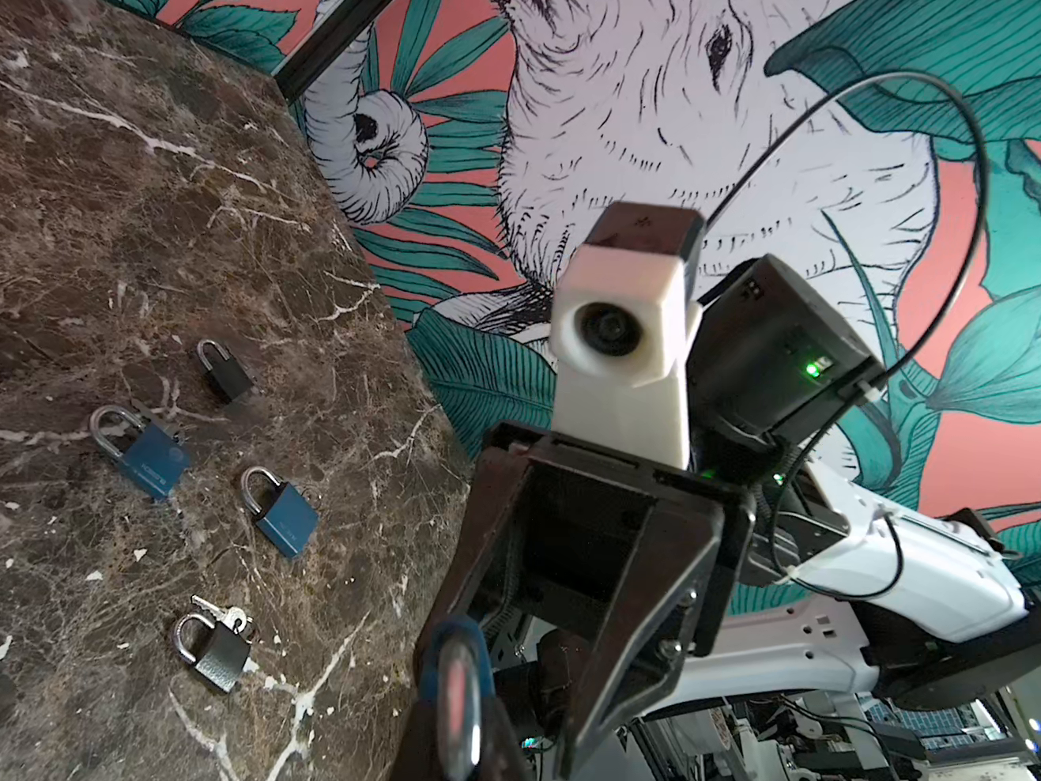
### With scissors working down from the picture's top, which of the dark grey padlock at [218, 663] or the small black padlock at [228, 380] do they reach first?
the small black padlock

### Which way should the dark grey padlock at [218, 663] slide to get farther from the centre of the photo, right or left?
left

